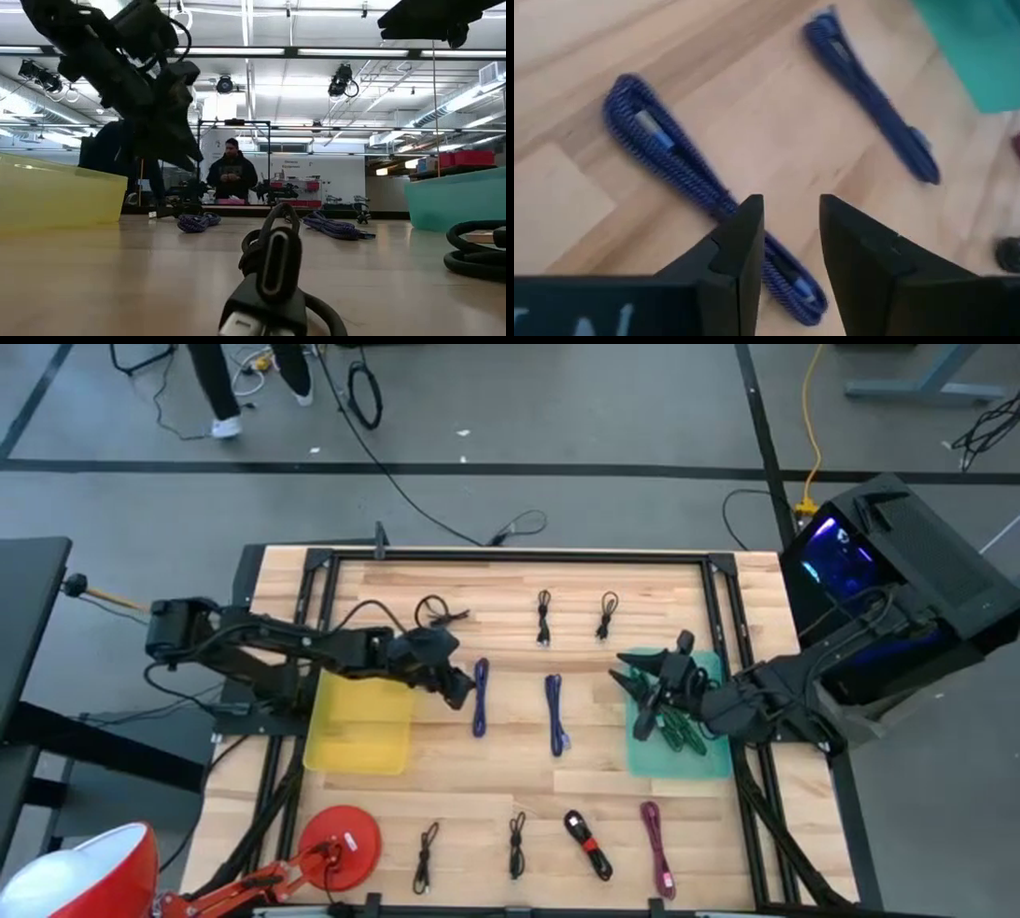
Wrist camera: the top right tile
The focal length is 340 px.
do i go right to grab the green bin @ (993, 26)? yes
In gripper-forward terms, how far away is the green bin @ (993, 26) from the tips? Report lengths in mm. about 232 mm
